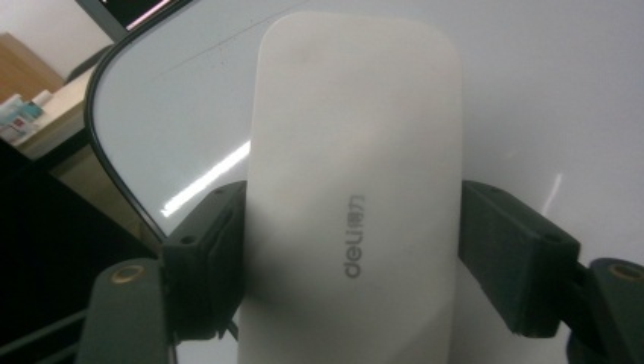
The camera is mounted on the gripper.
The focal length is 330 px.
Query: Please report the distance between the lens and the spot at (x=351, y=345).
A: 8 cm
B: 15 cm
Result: A: 8 cm
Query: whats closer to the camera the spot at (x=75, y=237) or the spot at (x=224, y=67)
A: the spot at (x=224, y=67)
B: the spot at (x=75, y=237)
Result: A: the spot at (x=224, y=67)
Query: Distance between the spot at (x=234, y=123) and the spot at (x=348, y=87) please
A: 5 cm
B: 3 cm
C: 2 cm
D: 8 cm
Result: A: 5 cm
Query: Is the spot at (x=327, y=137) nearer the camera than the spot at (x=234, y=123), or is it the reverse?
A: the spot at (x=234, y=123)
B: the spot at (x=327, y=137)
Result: B: the spot at (x=327, y=137)
